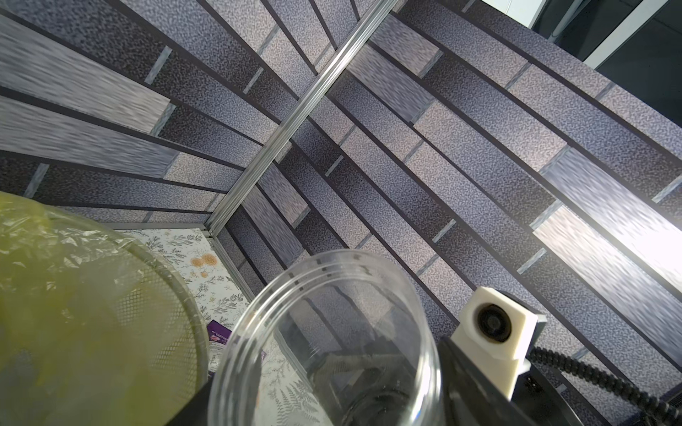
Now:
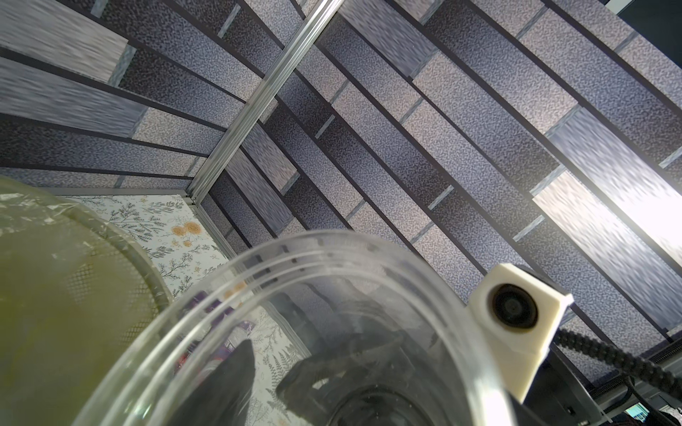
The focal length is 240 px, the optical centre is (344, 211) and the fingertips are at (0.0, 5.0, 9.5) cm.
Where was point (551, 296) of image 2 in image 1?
[520, 312]
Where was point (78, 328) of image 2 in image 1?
[124, 346]
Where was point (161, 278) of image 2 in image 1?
[194, 303]
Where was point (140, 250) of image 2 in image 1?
[179, 278]
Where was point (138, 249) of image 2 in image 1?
[178, 278]
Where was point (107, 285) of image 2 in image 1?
[152, 308]
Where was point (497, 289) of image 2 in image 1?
[480, 308]
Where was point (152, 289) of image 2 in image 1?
[189, 311]
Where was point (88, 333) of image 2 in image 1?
[133, 350]
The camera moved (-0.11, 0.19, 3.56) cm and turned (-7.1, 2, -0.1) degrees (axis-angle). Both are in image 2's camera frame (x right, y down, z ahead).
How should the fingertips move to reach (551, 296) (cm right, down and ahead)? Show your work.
In image 1: (520, 312)
Lens distortion: small
Without the rotation = (520, 312) rotated by (7.1, -2, 0.1) degrees = (500, 277)
Disparity in x = 500 - 551 = -51 px
Pixels from centre = 500 - 344 = 156 px
Depth = (focal length * move right - pixels from centre * move ahead) / disparity = (240 * (-0.11) - 156 * 3.56) / (-51) = (-26.4 - 555.36) / (-51) = -581.76 / (-51) = 11.4 cm
Right of the camera ~ 9.9 cm
Down from the camera ~ 3.8 cm
From the fingertips = (right, down, depth) - fingertips = (9.9, 3.8, 11.4) - (0.0, 5.0, 9.5) = (9.9, -1.2, 1.9) cm
Between the fingers? no
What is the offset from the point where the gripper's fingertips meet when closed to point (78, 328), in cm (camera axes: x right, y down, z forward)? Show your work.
In image 1: (124, 346)
Lens distortion: small
Without the rotation = (124, 346) rotated by (7.1, -2, 0.1) degrees = (122, 312)
Disparity in x = 122 - 78 = 44 px
Pixels from centre = 122 - 344 = -222 px
Depth = (focal length * move right - pixels from centre * move ahead) / disparity = (240 * (-0.11) - (-222) * 3.56) / 44 = (-26.4 - (-790.32)) / 44 = 763.92 / 44 = 17.4 cm
Right of the camera ~ -19.4 cm
Down from the camera ~ 8.0 cm
From the fingertips = (right, down, depth) - fingertips = (-19.4, 8.0, 17.4) - (0.0, 5.0, 9.5) = (-19.4, 3.0, 7.9) cm
Between the fingers? no
